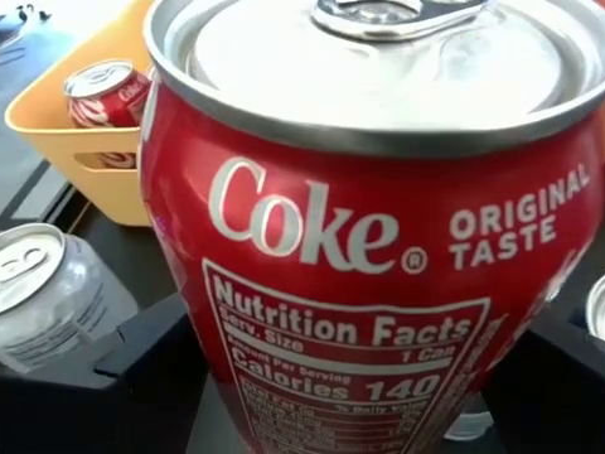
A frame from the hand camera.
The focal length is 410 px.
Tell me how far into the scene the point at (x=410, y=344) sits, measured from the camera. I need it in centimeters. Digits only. 5.3
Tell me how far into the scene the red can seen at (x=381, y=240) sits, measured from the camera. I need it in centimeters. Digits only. 4.6
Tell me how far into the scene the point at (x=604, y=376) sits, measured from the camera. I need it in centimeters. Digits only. 6.0
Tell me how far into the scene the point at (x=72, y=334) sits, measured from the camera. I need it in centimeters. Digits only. 19.1
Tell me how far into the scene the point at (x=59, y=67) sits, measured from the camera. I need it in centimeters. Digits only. 35.3
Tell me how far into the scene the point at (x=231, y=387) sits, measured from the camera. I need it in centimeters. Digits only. 7.7
